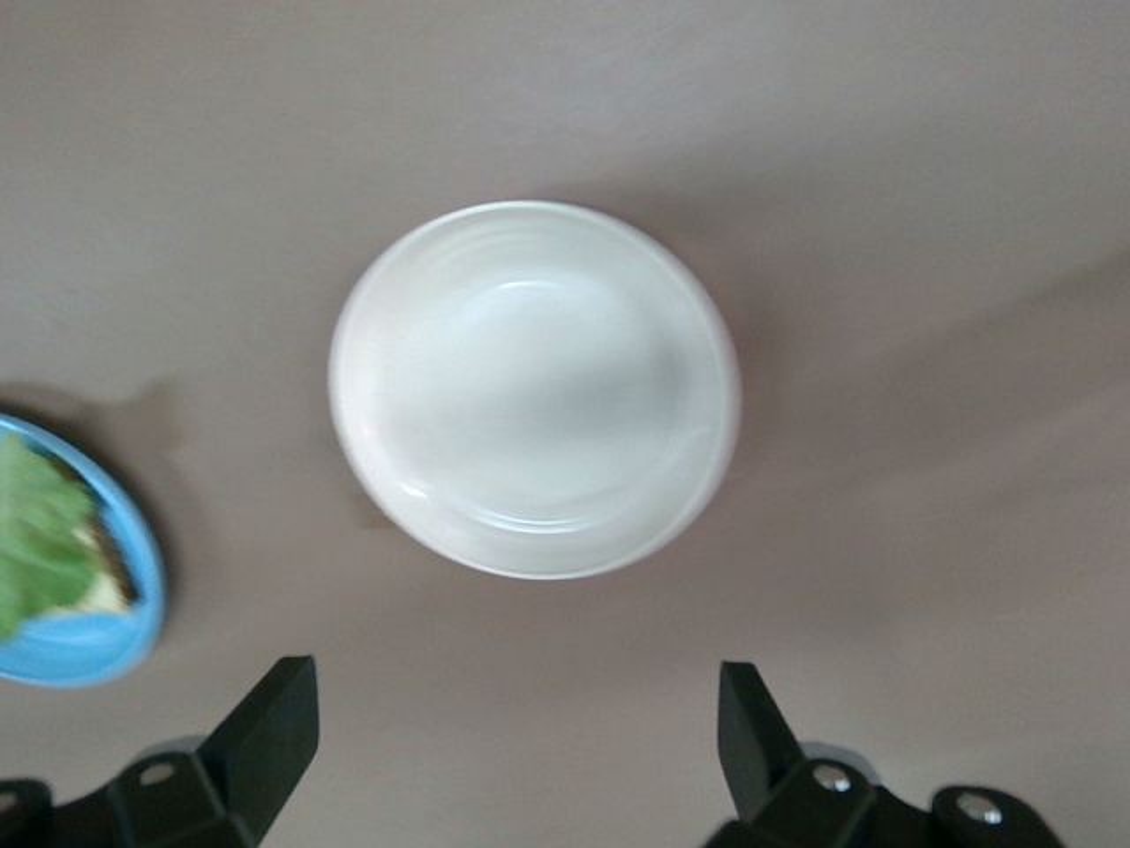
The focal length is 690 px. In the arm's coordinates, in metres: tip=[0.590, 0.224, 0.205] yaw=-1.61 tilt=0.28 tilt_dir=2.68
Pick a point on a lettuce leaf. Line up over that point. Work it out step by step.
Lettuce leaf: pixel (48, 569)
Where the gripper would land: (590, 399)
Gap right in the image ≈ -0.323 m
Gap up in the image ≈ -0.108 m
Image right, in the arm's axes = (cos(yaw), sin(yaw)) = (cos(-1.61), sin(-1.61)) = (-0.039, -0.999)
Image up, in the arm's axes = (-sin(yaw), cos(yaw)) = (0.999, -0.039)
Move = gap right × image right + gap up × image up = -0.323 × (-0.039, -0.999) + (-0.108) × (0.999, -0.039) = (-0.095, 0.327) m
New position = tip + move = (0.590, 0.224) + (-0.095, 0.327) = (0.495, 0.551) m
Length of the move = √((-0.095)² + 0.327²) = 0.341 m
Lined up before moving (within 0.02 m)? 0.341 ≥ 0.02, so no
